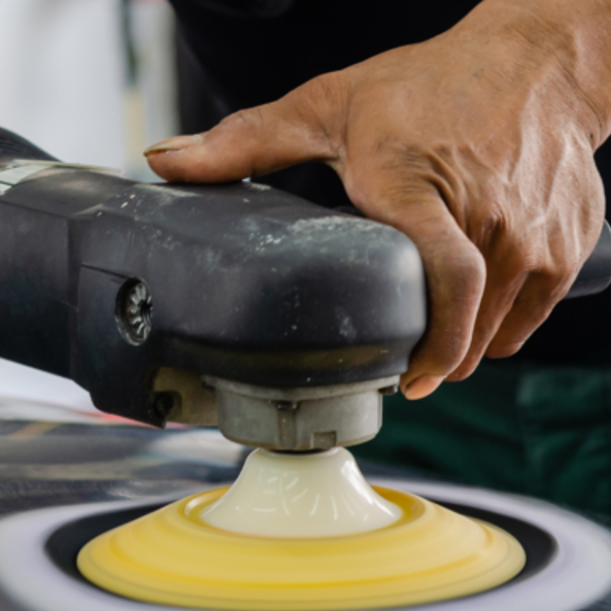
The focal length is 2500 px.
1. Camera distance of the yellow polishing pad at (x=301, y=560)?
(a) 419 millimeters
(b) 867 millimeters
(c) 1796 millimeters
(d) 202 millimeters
(b) 867 millimeters
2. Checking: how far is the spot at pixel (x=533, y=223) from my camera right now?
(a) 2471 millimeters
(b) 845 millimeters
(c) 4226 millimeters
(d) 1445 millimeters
(b) 845 millimeters
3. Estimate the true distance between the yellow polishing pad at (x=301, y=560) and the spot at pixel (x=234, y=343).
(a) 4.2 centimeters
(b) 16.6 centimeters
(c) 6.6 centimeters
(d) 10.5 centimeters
(d) 10.5 centimeters
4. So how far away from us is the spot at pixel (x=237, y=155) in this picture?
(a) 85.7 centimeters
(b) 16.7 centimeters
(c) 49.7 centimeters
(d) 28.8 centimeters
(a) 85.7 centimeters
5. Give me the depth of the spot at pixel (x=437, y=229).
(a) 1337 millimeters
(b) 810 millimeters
(b) 810 millimeters
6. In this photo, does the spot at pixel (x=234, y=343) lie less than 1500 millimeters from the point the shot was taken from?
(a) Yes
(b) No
(a) Yes
